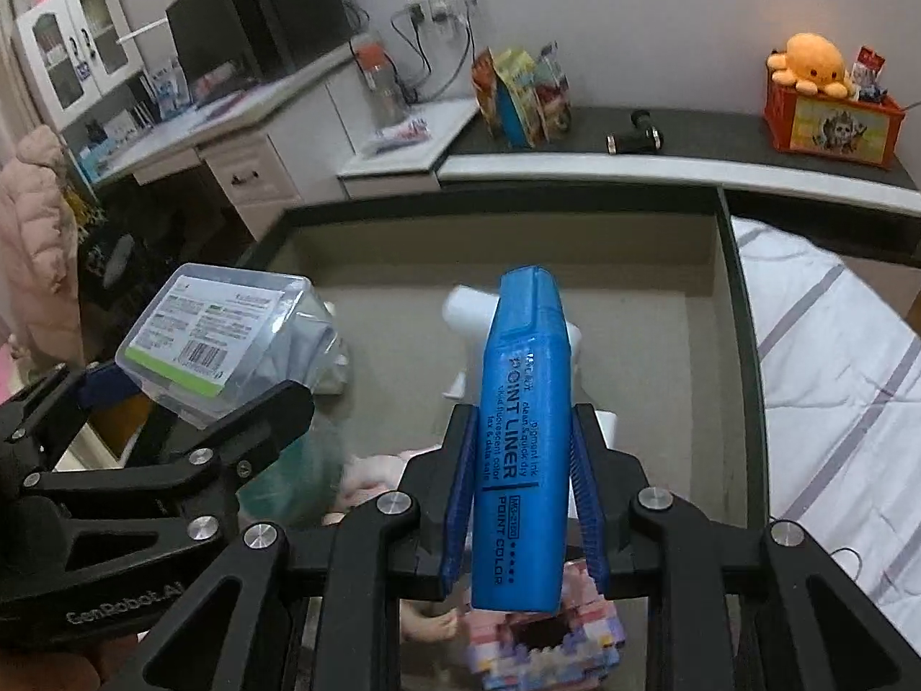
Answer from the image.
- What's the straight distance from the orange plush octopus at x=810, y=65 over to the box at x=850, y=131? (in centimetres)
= 18.3
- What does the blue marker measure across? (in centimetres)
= 2.3
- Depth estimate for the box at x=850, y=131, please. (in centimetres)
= 74.7
